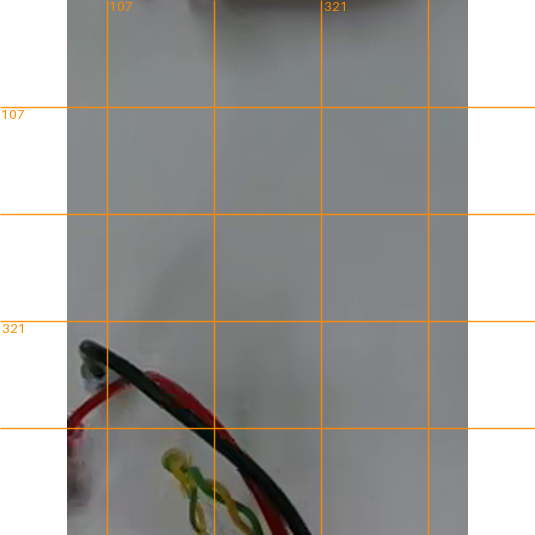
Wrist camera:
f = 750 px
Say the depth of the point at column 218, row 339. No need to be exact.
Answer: From the lens, the point at column 218, row 339 is about 13 centimetres away.
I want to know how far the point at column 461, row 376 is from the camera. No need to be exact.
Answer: The point at column 461, row 376 is at a depth of 13 centimetres.
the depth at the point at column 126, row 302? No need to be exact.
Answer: The picture puts the point at column 126, row 302 at a depth of 14 centimetres.
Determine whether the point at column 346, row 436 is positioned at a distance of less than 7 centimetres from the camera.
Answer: no
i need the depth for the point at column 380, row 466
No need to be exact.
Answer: Looking through the camera, the point at column 380, row 466 is about 13 centimetres away.
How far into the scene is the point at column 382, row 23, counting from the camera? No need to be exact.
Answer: The point at column 382, row 23 lies at roughly 12 centimetres from the camera.
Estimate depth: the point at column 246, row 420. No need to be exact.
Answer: The camera sees the point at column 246, row 420 at a depth of 14 centimetres.
